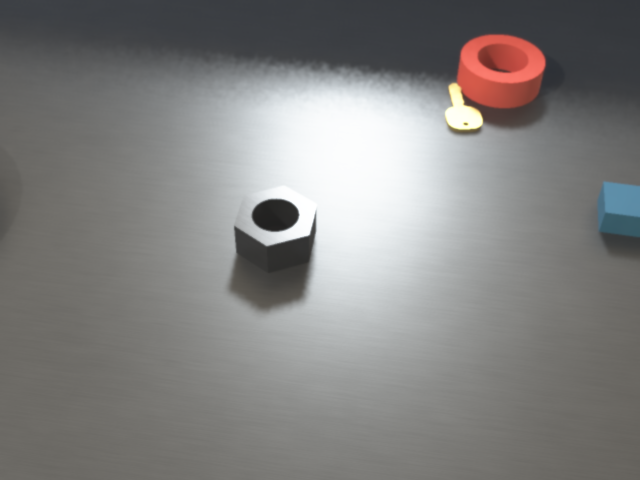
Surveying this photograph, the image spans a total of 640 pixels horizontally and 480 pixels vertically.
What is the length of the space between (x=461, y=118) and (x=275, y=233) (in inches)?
6.28

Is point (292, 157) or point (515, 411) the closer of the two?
point (515, 411)

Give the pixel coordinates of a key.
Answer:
(461, 113)

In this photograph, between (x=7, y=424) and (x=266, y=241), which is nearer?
(x=7, y=424)

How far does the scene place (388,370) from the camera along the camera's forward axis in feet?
1.321

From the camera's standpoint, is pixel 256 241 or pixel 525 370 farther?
pixel 256 241

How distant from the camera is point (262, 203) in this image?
0.452m

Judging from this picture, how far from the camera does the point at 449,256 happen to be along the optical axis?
45.3 centimetres

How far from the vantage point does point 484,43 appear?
55.6 cm

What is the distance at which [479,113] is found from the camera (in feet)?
1.746

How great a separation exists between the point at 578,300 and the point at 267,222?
16.4 centimetres

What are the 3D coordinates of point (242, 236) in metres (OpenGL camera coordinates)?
(-0.039, 0.002, -0.439)

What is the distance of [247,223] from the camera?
0.439 m

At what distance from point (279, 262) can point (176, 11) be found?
25.7 cm

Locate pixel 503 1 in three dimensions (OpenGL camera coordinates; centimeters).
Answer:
(13.2, 17.2, -62.8)

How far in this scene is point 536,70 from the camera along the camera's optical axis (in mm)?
537

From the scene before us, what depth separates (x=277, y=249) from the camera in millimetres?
433

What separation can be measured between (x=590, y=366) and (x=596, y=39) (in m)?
0.280
